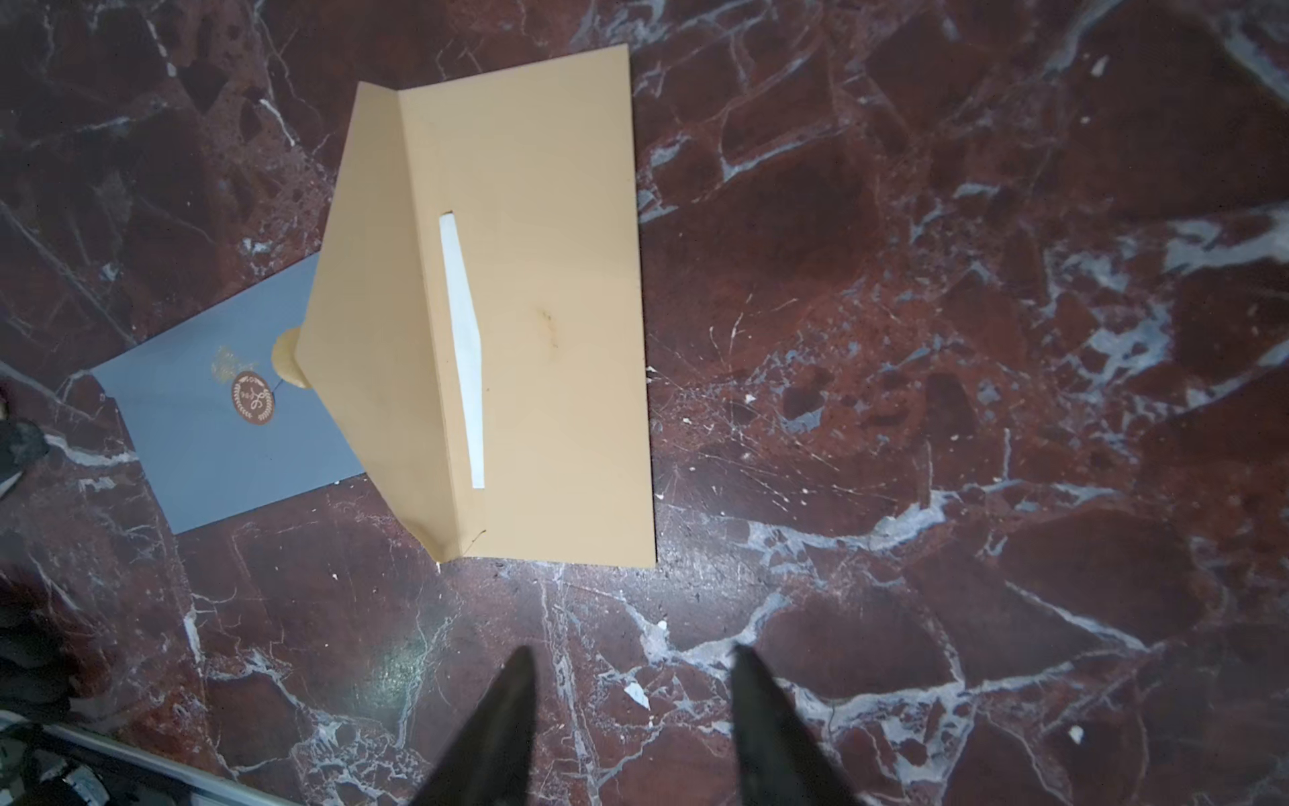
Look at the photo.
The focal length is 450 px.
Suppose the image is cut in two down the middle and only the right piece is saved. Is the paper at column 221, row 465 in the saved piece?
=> no
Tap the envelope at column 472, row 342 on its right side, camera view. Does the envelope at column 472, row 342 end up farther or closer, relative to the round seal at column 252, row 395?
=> closer
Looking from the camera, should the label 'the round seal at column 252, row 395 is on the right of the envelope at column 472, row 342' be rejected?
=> yes
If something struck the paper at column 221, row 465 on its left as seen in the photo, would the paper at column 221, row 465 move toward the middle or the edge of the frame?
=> the middle
